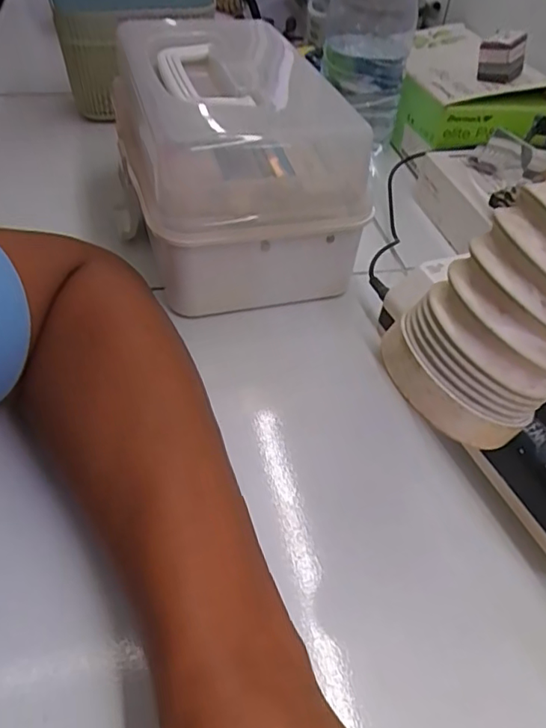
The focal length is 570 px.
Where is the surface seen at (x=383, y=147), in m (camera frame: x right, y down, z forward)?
(0.119, -0.234, 0.613)

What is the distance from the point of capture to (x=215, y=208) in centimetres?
35.7

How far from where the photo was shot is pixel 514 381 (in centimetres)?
19.1

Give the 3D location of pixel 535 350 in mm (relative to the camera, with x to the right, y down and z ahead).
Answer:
(86, -4, 185)

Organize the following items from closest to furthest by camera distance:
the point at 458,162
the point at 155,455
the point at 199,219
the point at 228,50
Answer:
the point at 155,455 < the point at 199,219 < the point at 228,50 < the point at 458,162

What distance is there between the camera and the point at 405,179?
559mm

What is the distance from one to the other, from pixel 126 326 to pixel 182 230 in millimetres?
89

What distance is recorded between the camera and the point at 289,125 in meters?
0.368

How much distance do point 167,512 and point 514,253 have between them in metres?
0.164

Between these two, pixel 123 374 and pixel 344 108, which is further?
pixel 344 108

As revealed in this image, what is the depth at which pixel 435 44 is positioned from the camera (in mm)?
637

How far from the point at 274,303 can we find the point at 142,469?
203 millimetres

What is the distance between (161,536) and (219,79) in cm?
37.9

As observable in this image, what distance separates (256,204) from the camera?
361 mm

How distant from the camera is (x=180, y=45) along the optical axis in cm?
44.8

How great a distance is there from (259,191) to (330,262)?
77mm

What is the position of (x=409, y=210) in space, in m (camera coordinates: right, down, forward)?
(0.143, -0.161, 0.593)

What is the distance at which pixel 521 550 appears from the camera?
292mm

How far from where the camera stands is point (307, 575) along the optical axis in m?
0.276

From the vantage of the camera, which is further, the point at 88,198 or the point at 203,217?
the point at 88,198

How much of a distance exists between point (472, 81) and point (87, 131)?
41.8 cm

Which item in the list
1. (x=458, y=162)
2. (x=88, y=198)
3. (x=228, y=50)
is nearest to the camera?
(x=228, y=50)

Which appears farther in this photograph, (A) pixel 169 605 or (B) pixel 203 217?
(B) pixel 203 217
